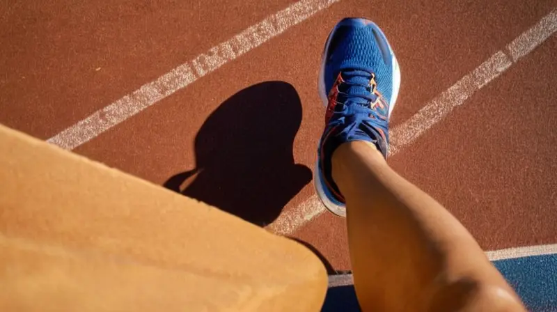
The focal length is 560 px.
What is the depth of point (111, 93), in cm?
80.9
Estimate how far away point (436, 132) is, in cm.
80.3
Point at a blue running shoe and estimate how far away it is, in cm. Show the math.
Location: (354, 97)
Endpoints: (333, 212), (369, 21)
Span in pixels = √((369 - 333)² + (212 - 21)²) = 194 px
Physical span ≈ 27.0 cm
Distance from the camera = focal length · physical span / span in pixels = 560 · 27.0 / 194 = 77.9 cm
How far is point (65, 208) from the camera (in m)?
0.43
